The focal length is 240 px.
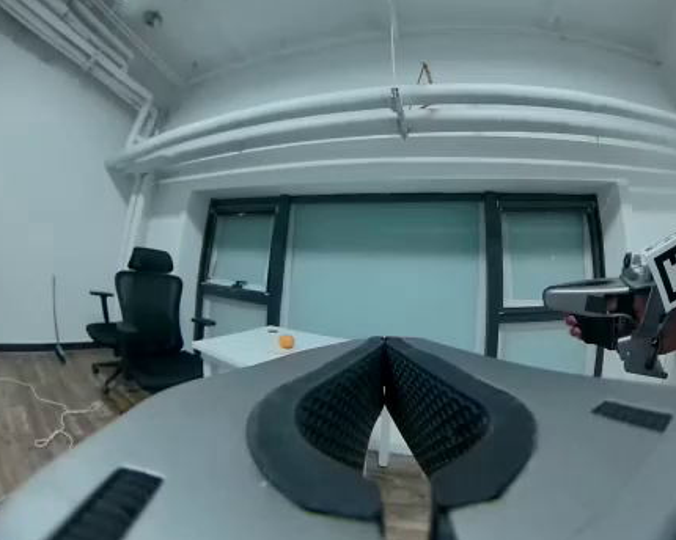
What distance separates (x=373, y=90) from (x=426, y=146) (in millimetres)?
577

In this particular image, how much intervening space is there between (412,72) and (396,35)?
483mm

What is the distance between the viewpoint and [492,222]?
57.43 inches

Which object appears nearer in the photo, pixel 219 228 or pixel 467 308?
pixel 467 308

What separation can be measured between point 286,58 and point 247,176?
1.27m

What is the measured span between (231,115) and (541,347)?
2699 mm

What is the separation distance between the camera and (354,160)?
1.58m

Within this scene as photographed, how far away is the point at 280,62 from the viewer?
179.9cm

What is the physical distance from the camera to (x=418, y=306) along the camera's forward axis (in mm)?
1729

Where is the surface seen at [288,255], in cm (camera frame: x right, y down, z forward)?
(-43.7, -12.5, 211.7)

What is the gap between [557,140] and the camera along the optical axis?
3.182 ft

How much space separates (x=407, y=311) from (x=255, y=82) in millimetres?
2544

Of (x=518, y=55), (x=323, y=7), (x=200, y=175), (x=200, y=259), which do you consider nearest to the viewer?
(x=518, y=55)

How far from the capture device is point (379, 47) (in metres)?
1.46

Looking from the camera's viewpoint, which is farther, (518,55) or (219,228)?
(219,228)

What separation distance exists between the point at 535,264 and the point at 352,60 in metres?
2.27

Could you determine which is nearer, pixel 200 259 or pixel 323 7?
pixel 323 7

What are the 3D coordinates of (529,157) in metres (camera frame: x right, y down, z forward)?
(1.288, -0.727, 1.163)

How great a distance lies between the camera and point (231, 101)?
1951 mm

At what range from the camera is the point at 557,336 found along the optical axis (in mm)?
1326

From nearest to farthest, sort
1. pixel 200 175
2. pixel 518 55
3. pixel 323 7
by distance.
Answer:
pixel 518 55 → pixel 323 7 → pixel 200 175

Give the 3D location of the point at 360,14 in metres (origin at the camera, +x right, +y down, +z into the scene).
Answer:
(0.091, -2.178, 1.329)

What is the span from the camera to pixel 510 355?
1.46m
